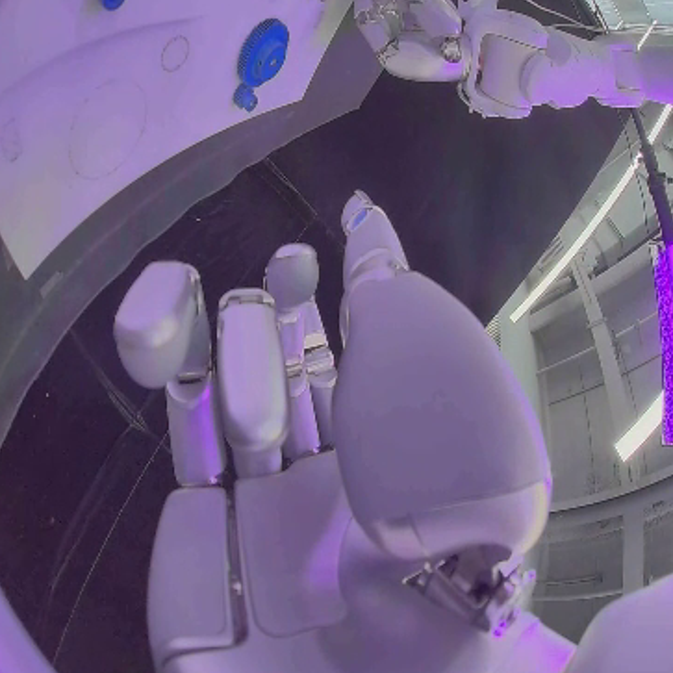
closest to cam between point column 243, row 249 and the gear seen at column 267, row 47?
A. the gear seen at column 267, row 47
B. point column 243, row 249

A

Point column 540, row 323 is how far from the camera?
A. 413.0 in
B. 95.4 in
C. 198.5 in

B

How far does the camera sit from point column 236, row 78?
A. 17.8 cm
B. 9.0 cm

A

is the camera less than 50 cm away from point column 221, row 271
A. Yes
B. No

B

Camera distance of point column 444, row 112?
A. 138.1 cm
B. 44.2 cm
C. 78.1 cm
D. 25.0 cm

C

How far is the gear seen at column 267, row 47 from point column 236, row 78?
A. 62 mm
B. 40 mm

B

